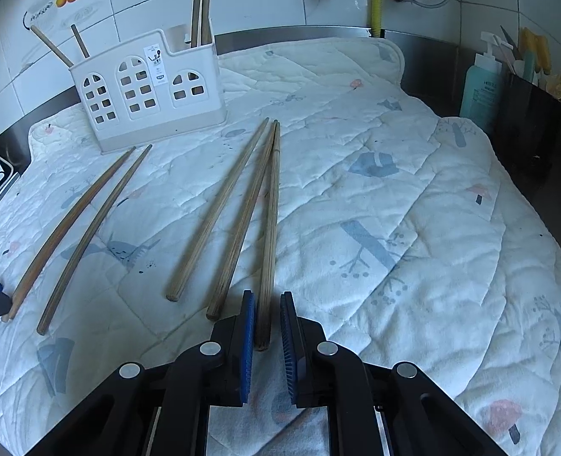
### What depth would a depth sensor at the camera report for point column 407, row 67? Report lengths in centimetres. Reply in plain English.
It's 37.4 cm away.

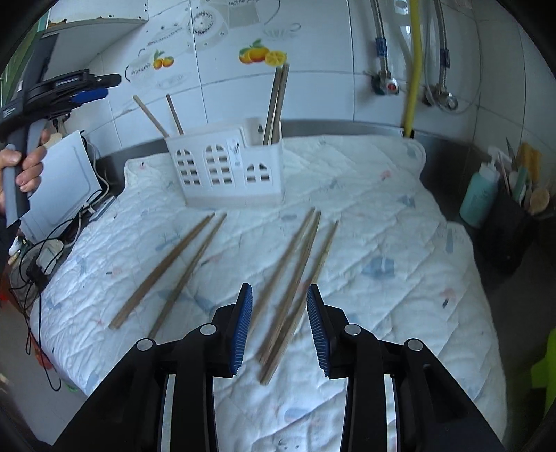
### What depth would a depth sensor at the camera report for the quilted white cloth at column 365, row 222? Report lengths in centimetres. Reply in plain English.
It's 31.0 cm away.

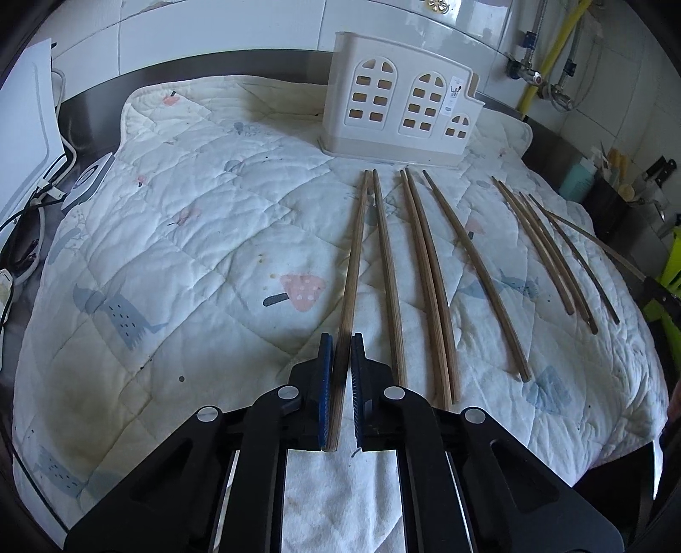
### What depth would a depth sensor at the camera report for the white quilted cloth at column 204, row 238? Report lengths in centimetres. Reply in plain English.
It's 16.4 cm away.

